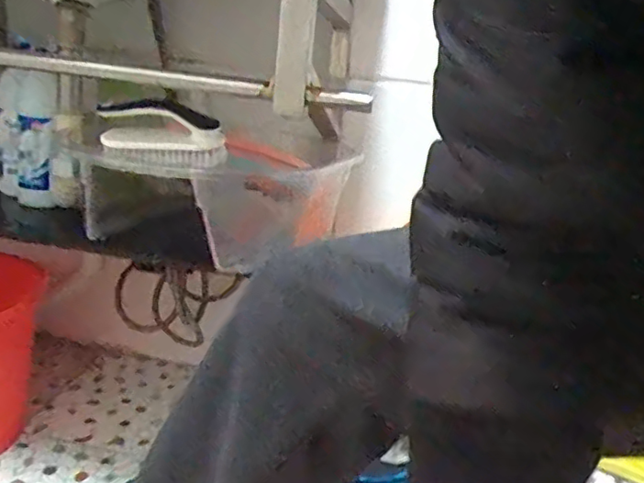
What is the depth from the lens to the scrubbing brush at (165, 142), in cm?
64.0
